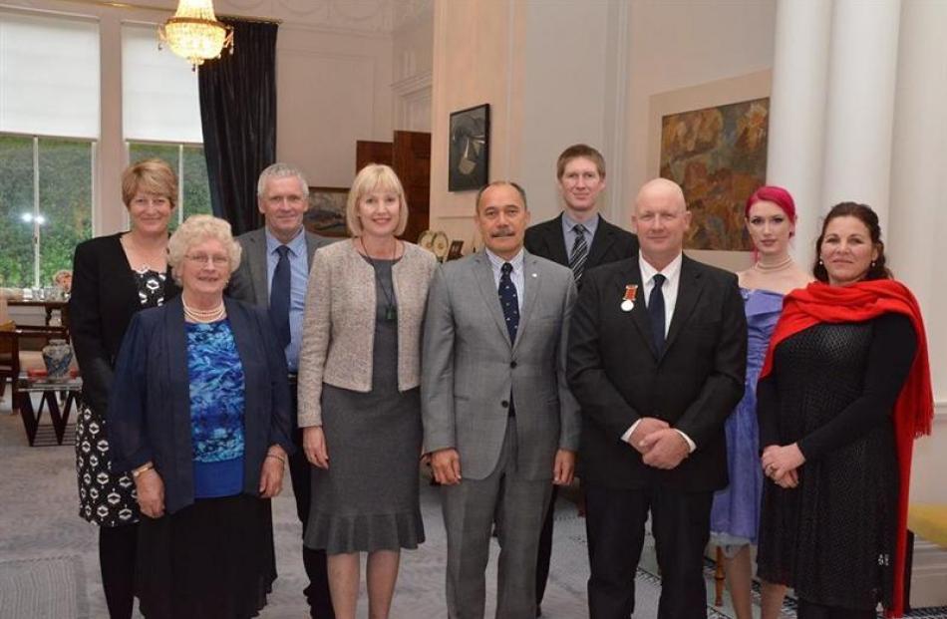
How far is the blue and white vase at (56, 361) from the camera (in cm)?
704.7
